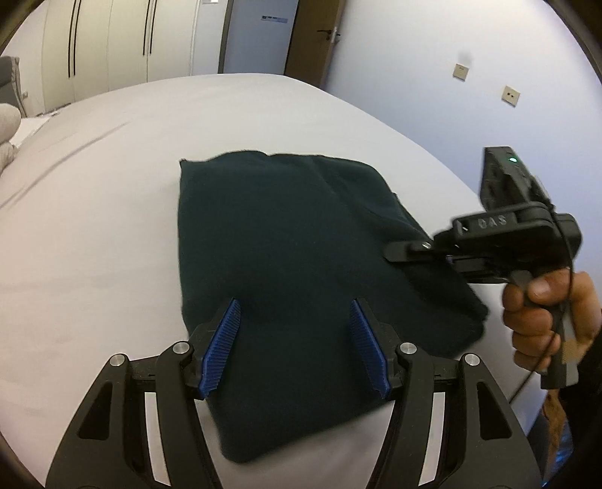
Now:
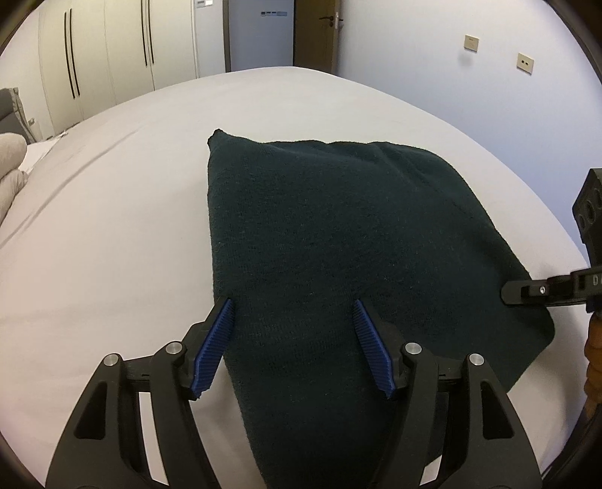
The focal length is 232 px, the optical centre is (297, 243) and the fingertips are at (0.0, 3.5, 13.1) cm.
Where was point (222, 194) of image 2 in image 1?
[189, 209]
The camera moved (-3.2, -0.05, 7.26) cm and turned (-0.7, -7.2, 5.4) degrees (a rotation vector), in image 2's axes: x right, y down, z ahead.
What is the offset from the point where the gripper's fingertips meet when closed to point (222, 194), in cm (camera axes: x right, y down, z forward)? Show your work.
Match in image 1: (189, 209)
Lens distortion: too large to triangulate
Depth: about 15.2 cm
Right of the camera: about -5.2 cm
Down from the camera: about -3.4 cm
From the fingertips = (right, down, depth) - fingertips = (-5.2, -3.4, 15.2) - (0.0, 3.5, 13.1) = (-5.2, -6.9, 2.1) cm
Would the fingertips close on that exact spot? no
